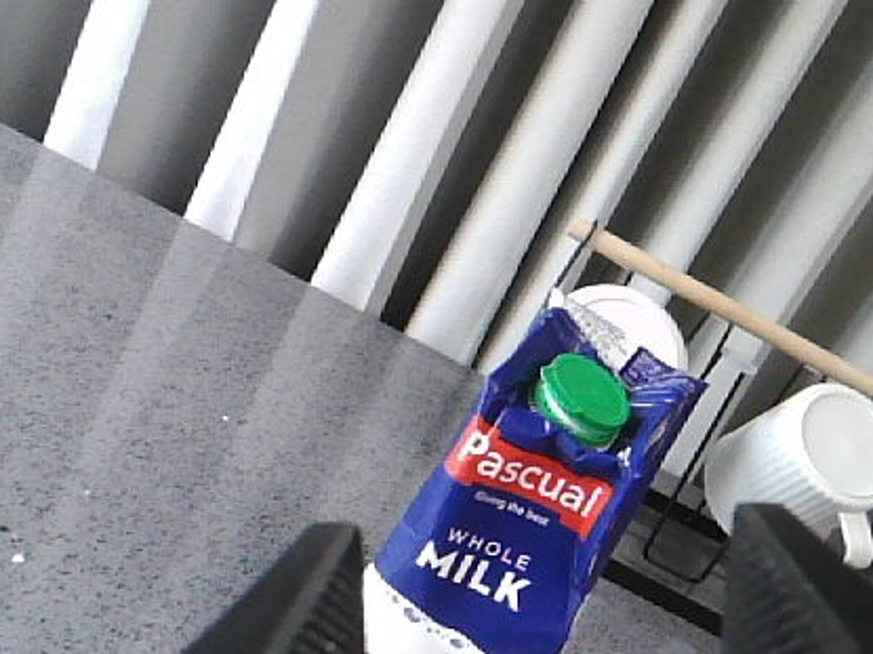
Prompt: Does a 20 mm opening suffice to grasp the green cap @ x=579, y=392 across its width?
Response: no

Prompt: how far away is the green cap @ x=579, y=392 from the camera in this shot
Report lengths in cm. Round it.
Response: 32 cm

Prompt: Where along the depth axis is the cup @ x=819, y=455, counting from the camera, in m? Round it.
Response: 0.58 m

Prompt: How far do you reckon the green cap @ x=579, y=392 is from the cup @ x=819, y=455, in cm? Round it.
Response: 30 cm

